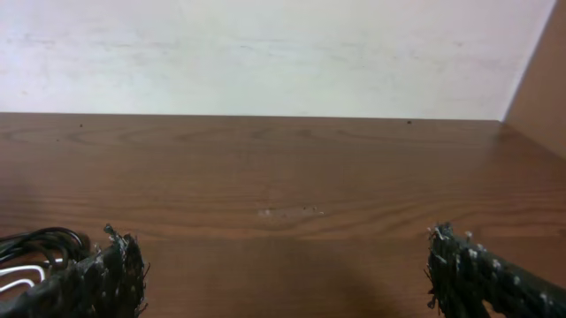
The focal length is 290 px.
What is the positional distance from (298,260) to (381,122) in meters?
0.41

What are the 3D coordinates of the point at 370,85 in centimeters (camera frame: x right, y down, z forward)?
(18.6, -15.1, 59.4)

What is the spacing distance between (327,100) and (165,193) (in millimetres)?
375

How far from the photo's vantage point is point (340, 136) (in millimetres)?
549

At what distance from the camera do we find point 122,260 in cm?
8.5

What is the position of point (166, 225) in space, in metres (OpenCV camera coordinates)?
(-0.133, 0.080, 0.335)

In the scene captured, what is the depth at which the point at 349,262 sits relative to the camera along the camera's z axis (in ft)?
0.98

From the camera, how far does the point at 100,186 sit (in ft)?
1.29

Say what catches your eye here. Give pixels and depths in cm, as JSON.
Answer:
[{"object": "coil", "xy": [40, 240], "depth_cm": 29.7}]

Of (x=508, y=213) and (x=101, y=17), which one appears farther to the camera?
(x=101, y=17)

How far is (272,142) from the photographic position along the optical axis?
0.52 meters

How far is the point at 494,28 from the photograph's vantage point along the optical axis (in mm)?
551

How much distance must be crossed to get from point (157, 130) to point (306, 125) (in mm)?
289

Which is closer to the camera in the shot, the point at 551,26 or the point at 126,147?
the point at 126,147

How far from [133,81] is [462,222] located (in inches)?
23.78

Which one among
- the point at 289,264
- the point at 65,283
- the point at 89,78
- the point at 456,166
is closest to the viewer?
the point at 65,283

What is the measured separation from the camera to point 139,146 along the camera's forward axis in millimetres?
491

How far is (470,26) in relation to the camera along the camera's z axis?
546mm
